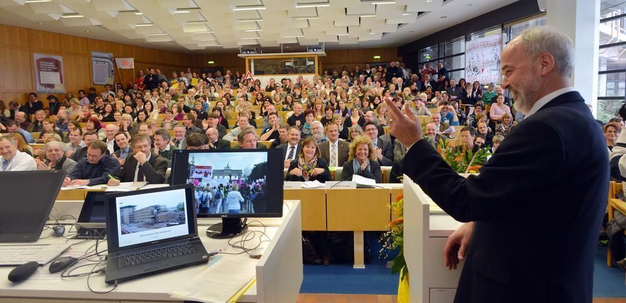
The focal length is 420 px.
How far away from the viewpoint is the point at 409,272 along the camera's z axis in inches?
77.9

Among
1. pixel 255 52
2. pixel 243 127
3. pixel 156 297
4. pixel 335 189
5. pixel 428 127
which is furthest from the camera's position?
pixel 255 52

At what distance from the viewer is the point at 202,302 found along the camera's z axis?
1.32m

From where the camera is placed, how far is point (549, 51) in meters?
1.08

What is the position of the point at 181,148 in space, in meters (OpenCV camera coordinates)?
(-1.78, -0.05, 5.62)

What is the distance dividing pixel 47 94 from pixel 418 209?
1426 cm

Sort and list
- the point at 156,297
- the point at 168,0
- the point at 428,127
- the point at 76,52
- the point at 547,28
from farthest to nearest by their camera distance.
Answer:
the point at 76,52
the point at 168,0
the point at 428,127
the point at 156,297
the point at 547,28

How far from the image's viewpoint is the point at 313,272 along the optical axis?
11.3 ft

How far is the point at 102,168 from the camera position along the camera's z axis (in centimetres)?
396

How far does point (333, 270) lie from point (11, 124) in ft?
22.4

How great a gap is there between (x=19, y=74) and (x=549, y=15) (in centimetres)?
1326

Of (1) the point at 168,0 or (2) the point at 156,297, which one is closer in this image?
(2) the point at 156,297

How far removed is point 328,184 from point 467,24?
10.7 m

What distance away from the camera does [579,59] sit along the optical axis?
6602mm

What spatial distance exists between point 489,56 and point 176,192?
36.8ft

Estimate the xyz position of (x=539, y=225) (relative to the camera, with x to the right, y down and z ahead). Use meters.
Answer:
(0.57, 0.19, 1.04)

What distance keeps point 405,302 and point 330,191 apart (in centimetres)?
144

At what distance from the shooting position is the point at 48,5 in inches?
352

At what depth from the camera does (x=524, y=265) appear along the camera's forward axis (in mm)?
1074

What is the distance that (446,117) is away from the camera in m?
7.68

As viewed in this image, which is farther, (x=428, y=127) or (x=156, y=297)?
(x=428, y=127)

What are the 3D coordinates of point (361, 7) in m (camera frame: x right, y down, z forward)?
(1.12, -3.34, 9.62)

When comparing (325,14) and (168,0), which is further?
(325,14)
